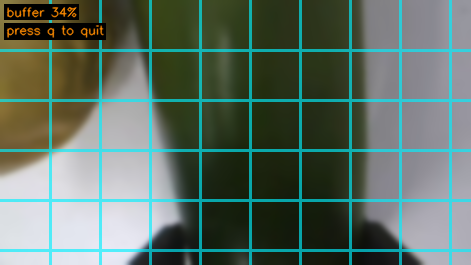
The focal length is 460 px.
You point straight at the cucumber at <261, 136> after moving 0.1 in left and 1.6 in up.
